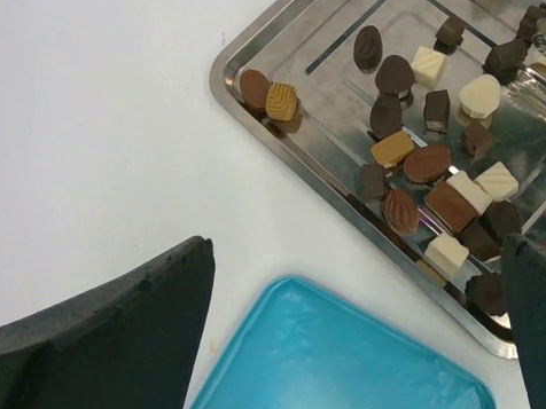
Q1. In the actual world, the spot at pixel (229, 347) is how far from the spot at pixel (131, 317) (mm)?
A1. Around 289 millimetres

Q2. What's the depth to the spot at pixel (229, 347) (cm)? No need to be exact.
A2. Around 38 centimetres

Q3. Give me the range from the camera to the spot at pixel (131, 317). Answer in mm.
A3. Around 102 millimetres

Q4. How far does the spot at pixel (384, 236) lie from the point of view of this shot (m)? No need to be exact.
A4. Around 0.37 metres

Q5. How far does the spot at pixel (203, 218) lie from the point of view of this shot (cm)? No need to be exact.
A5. Around 41 centimetres

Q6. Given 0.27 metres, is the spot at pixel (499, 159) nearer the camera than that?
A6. No

